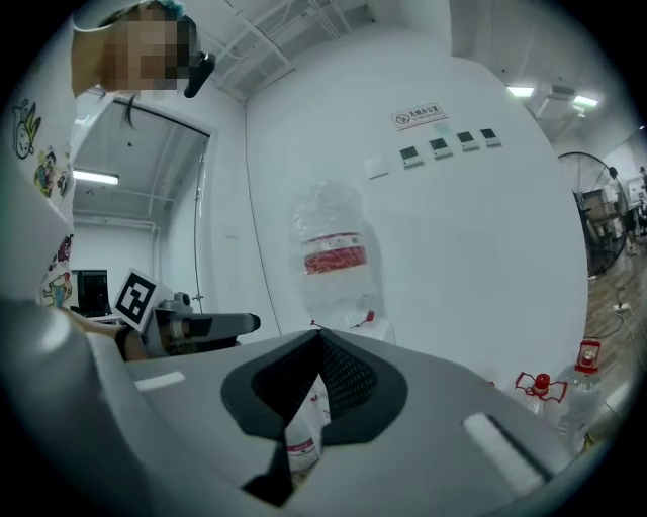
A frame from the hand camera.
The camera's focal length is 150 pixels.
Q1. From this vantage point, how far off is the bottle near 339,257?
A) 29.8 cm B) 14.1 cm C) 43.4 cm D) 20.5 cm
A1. C)

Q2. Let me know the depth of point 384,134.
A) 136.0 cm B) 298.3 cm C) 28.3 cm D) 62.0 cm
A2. D)

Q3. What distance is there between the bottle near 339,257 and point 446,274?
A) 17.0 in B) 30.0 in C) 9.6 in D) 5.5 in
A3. A)

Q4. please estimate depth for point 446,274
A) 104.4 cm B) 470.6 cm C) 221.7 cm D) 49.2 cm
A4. D)

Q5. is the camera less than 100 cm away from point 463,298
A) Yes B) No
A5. A)

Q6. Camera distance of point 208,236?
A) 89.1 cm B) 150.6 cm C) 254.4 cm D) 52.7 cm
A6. A)

